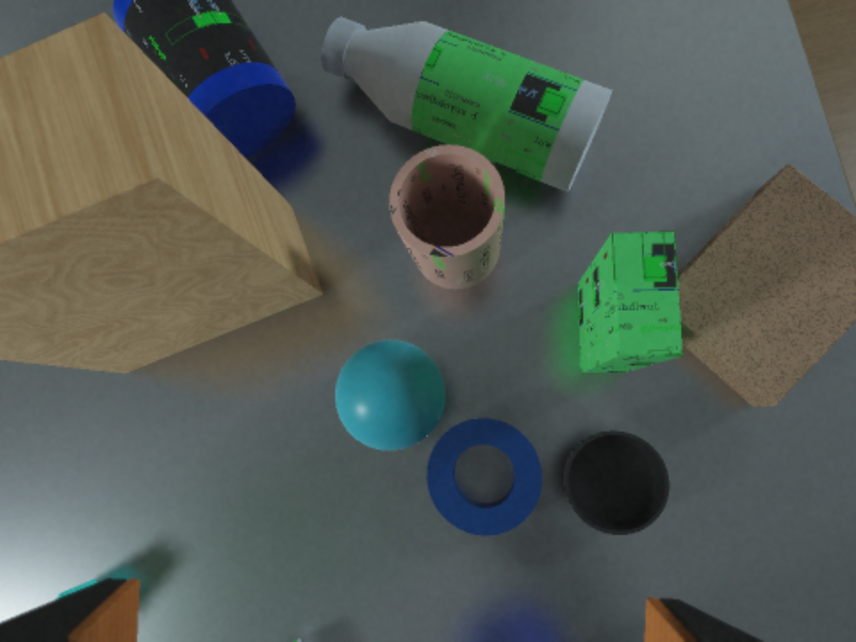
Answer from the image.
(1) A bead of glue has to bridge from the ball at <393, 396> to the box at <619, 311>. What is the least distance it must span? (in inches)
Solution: 2.9 inches
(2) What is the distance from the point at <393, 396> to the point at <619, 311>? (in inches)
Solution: 4.5 inches
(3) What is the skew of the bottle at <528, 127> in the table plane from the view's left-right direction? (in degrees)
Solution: 25 degrees
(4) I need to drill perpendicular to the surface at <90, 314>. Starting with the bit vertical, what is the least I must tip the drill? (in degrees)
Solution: 90 degrees
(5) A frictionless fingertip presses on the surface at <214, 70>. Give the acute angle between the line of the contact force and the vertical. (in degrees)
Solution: 8 degrees
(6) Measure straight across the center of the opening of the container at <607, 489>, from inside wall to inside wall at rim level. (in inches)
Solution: 1.8 inches
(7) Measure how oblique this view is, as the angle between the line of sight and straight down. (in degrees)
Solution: 9 degrees
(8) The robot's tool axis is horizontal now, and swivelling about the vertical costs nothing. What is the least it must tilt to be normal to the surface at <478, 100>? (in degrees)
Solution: 66 degrees
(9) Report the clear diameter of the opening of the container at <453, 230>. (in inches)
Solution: 1.7 inches
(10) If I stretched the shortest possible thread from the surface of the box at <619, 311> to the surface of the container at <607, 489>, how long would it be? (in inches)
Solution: 1.2 inches
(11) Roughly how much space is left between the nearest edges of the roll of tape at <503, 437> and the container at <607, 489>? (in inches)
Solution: 0.4 inches
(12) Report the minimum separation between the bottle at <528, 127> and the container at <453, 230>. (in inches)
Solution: 0.8 inches
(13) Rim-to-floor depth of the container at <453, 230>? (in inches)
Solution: 3.2 inches
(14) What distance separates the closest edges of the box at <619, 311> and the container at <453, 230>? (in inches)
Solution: 1.8 inches
